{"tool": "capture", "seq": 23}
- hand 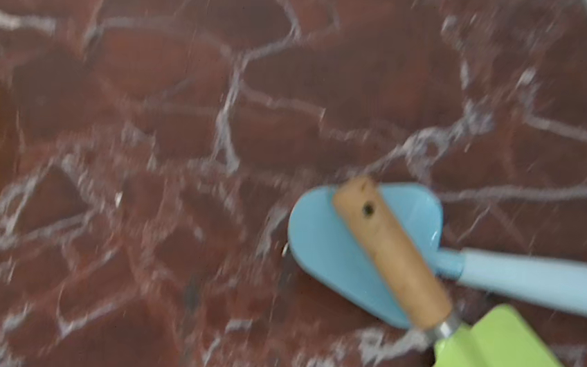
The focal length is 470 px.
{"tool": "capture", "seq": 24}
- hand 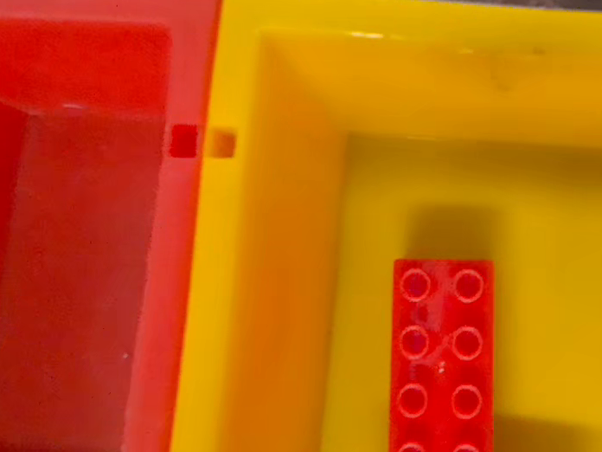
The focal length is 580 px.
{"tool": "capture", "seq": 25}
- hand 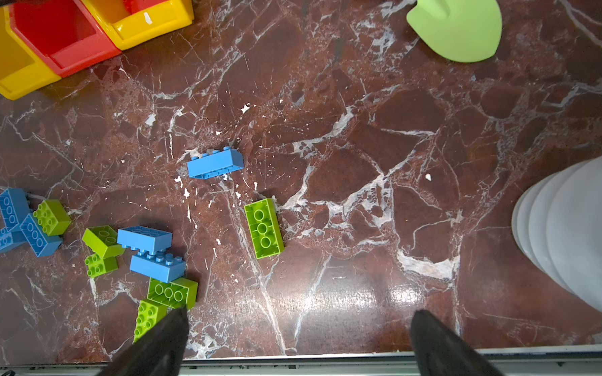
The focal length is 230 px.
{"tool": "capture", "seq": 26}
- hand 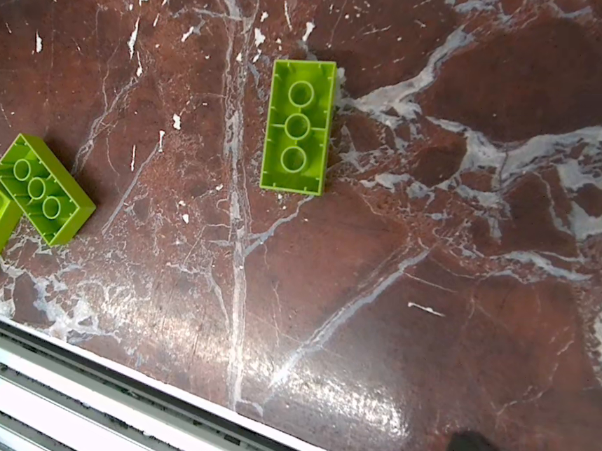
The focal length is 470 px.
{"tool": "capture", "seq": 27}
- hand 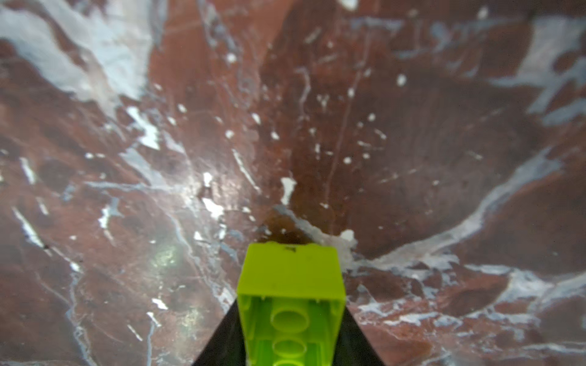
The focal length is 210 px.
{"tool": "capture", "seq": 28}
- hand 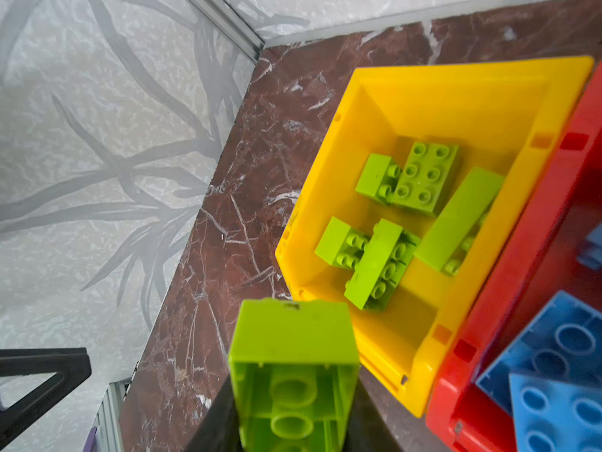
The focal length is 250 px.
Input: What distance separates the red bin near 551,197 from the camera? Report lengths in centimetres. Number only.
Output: 10.6
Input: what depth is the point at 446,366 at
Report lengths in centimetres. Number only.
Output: 11.4
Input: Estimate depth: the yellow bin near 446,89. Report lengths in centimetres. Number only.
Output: 14.9
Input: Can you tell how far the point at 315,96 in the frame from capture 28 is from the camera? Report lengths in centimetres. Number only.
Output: 32.5
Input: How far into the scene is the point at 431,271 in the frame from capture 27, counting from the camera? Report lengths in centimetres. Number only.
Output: 8.5
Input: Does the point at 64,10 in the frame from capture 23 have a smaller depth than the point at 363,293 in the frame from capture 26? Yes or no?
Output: No
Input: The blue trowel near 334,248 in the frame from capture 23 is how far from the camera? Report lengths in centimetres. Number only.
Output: 25.2
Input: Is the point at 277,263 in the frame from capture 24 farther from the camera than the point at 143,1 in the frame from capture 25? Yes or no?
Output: No
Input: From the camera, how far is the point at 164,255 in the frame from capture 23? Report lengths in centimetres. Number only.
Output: 25.7
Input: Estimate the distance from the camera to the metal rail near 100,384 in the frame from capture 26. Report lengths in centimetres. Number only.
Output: 29.8
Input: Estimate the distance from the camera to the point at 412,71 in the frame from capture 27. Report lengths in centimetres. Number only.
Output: 5.3
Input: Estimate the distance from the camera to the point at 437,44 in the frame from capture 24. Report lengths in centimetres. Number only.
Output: 12.8
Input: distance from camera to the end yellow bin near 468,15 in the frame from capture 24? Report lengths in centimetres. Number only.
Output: 12.7
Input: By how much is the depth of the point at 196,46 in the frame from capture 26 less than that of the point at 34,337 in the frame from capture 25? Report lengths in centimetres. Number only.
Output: 11.4
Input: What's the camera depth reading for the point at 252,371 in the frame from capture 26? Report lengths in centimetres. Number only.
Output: 27.9
